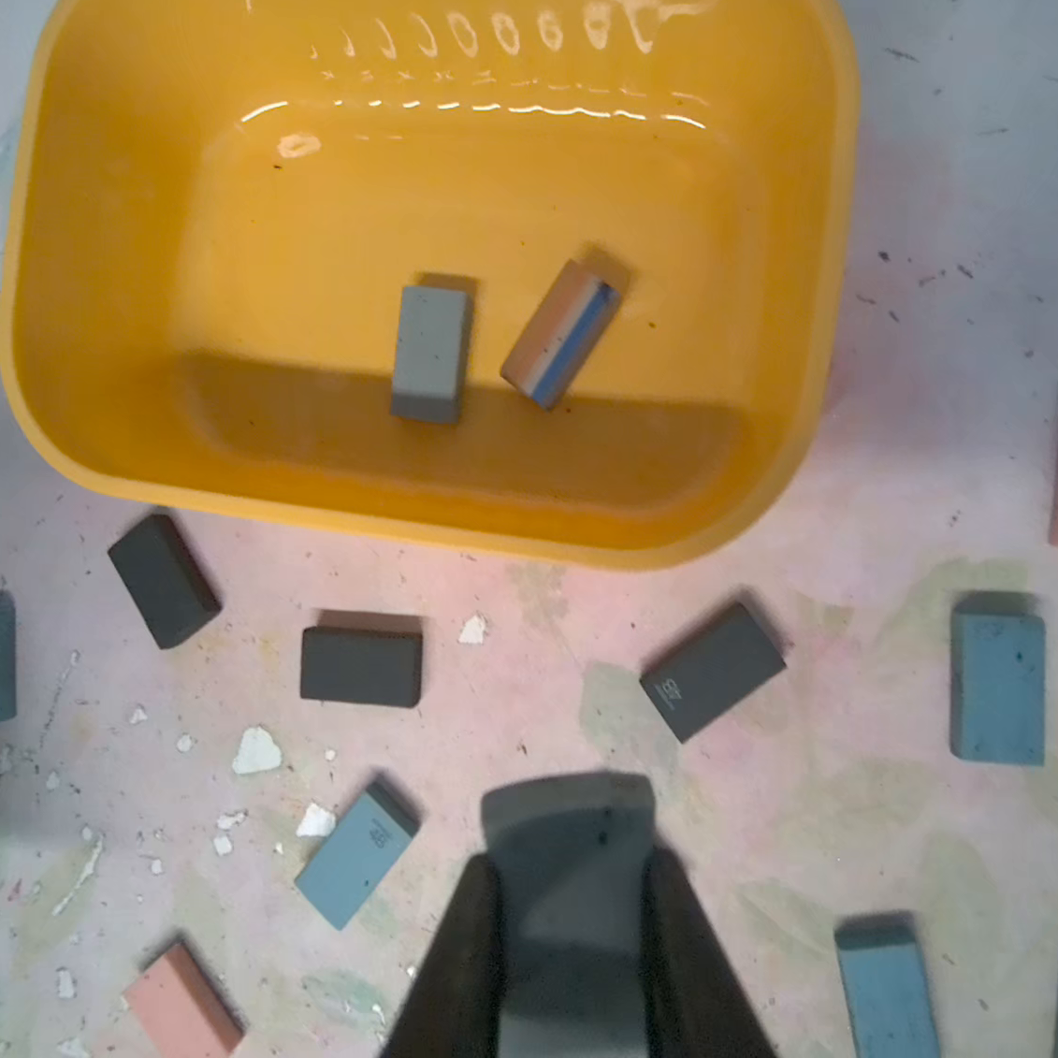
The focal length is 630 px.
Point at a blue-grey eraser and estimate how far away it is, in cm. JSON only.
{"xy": [1000, 643], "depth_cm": 20.2}
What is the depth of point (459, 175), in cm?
23.9
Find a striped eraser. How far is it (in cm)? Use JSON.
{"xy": [551, 350], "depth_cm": 21.4}
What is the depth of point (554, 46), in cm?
21.4
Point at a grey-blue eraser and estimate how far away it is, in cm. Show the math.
Location: (881, 958)
Endpoints: (847, 1002), (928, 987)
Apparent size = √((928 - 847)² + (1002 - 987)²) = 82 px
True size ≈ 2.6 cm
Distance from the camera = focal length · true size / apparent size = 630 · 2.6 / 82 = 20.0 cm
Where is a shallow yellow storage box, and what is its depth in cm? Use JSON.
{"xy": [320, 116], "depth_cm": 24.7}
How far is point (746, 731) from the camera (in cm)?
22.3
